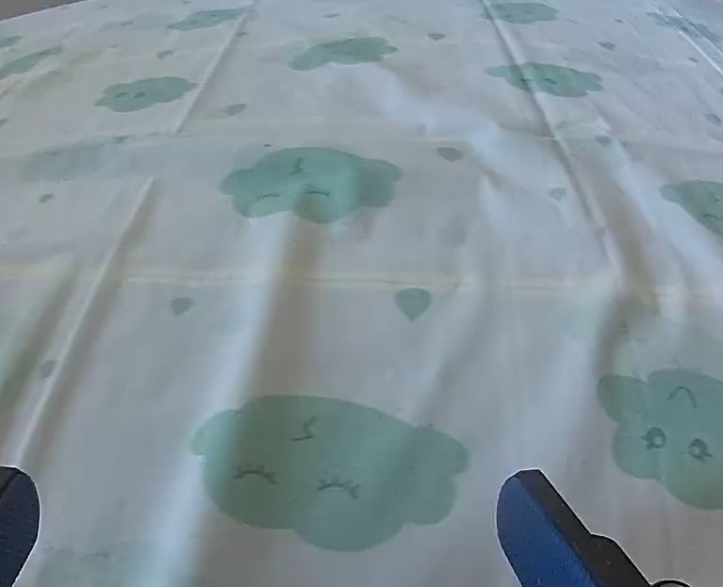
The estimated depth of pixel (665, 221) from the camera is 8.3 inches.
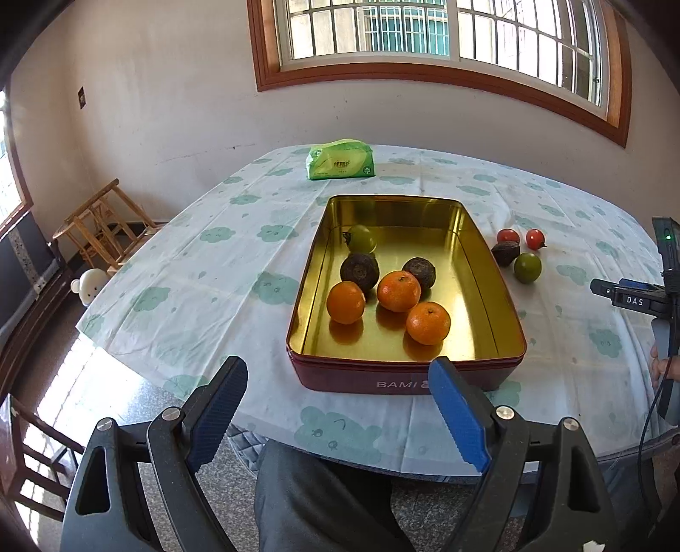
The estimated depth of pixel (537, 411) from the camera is 6.1 inches.
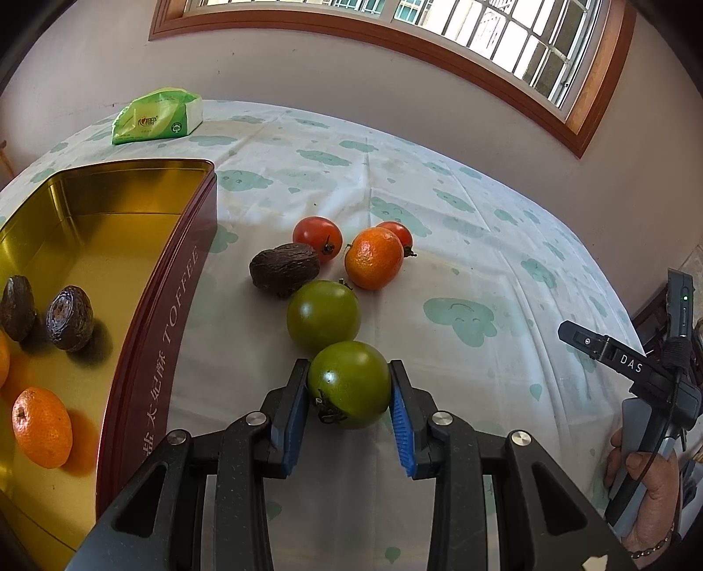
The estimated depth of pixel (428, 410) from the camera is 3.1 inches.
